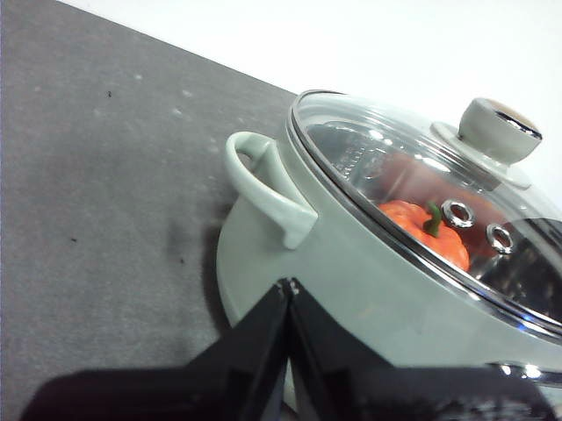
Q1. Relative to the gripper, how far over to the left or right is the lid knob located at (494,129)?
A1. Should be 0.118 metres right.

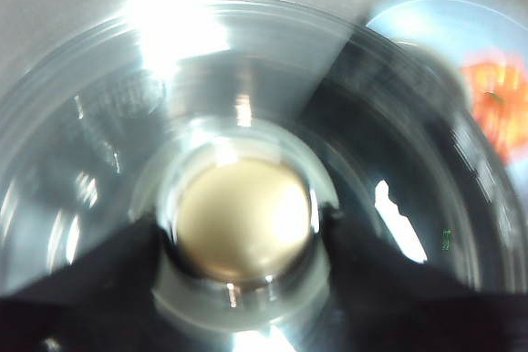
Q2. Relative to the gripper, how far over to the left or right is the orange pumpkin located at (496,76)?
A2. Should be 0.184 metres right.

